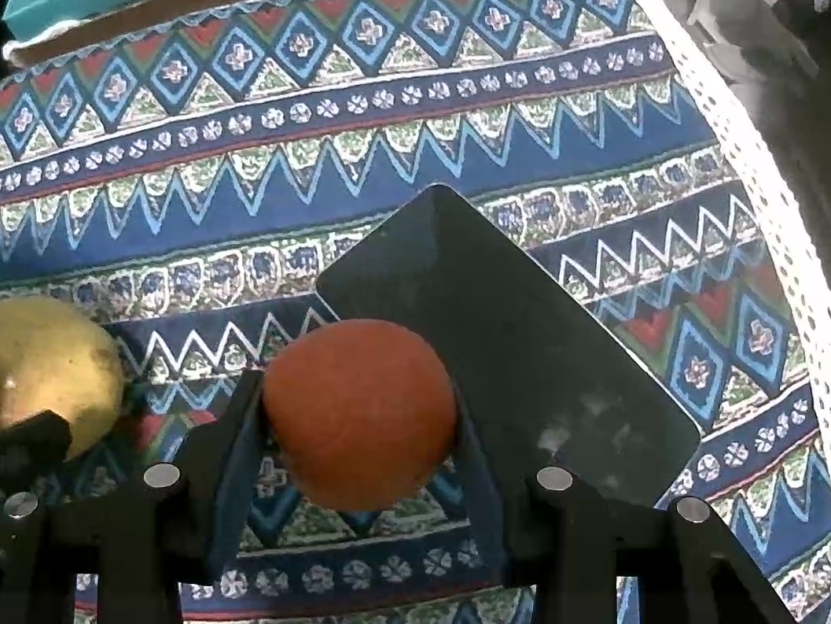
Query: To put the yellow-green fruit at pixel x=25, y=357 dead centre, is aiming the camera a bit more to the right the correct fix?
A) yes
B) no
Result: B
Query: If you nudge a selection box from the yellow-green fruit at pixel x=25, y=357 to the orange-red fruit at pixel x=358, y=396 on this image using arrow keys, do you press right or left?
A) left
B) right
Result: B
